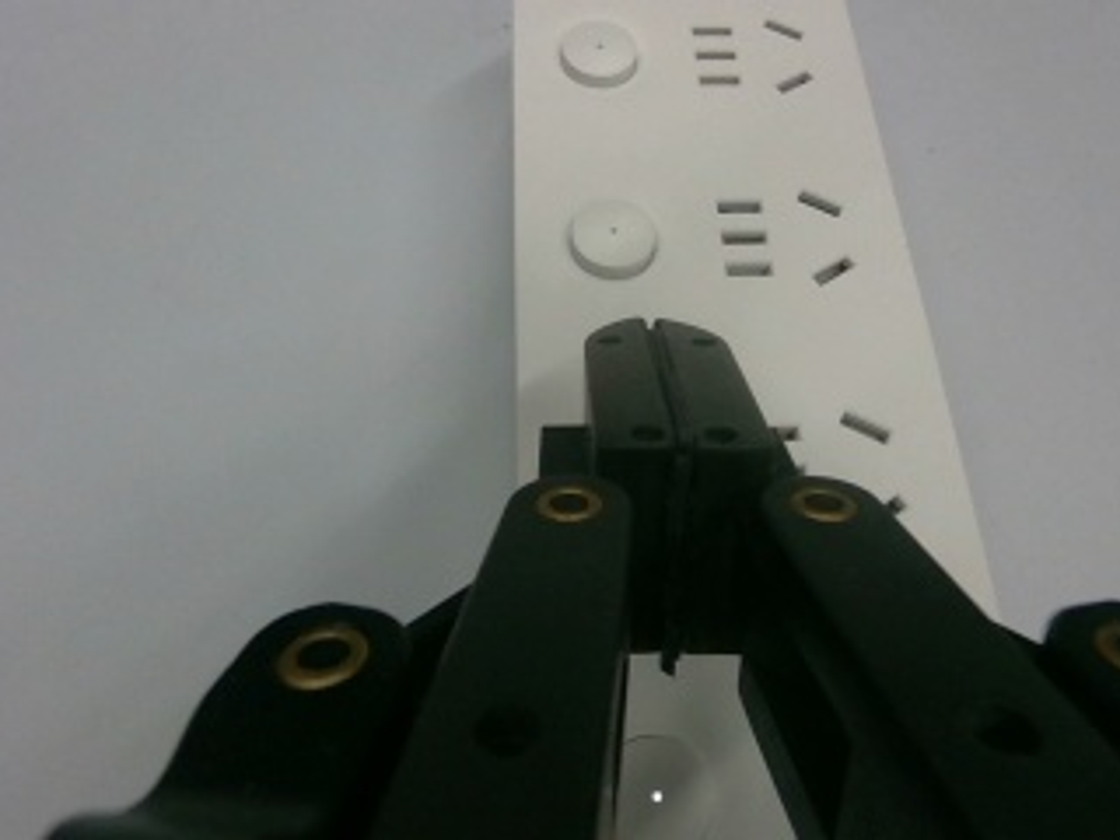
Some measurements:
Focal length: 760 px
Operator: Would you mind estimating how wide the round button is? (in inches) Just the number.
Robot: 0.6
